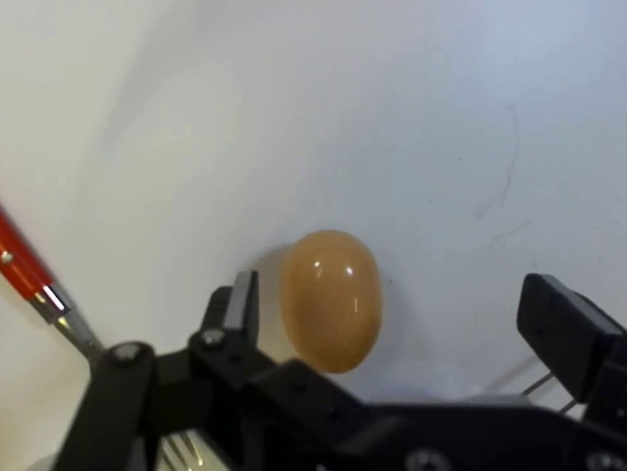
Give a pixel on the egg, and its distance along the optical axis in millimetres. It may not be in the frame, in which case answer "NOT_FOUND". (330, 301), 183 mm
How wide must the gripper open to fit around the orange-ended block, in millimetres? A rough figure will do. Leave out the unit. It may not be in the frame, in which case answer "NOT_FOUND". NOT_FOUND
